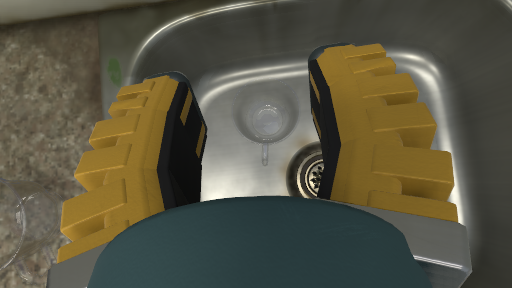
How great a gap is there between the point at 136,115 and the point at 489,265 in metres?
0.457

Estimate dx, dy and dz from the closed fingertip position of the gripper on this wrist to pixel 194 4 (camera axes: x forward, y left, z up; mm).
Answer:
(219, 66, 138)

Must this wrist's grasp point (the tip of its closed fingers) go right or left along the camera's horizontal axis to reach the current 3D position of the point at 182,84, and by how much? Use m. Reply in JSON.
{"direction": "left", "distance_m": 0.026}

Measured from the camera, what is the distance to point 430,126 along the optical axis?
0.074 metres

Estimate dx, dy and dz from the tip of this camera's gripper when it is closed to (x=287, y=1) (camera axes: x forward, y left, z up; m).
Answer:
(0.216, -0.035, 0.140)

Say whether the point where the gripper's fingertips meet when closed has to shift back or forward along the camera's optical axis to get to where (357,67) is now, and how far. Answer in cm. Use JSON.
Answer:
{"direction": "back", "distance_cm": 2.3}

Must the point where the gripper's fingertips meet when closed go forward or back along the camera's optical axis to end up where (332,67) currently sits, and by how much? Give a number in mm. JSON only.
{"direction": "back", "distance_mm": 19}

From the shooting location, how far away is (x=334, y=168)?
0.073m

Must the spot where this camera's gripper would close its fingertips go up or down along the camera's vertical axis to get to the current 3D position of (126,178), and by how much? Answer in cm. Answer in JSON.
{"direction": "down", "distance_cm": 2.2}

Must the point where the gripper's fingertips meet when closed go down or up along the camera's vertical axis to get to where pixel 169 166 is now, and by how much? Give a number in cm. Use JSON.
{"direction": "down", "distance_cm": 1.9}

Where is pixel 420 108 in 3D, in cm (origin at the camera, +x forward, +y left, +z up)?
(7.8, -4.1, 0.9)

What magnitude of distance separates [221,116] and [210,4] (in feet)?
0.556

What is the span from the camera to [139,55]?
1.104 ft

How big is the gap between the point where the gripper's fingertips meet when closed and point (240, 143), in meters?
0.343

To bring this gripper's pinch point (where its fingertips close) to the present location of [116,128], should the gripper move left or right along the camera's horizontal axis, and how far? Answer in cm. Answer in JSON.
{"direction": "left", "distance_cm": 4.1}

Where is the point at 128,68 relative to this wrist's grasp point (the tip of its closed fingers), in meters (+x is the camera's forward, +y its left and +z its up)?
(0.217, 0.136, 0.068)

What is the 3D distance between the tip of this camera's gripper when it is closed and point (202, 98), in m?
0.362

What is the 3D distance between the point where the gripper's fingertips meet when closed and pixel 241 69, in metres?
0.357

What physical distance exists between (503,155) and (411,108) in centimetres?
37.8

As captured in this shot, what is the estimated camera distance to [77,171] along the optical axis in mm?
84
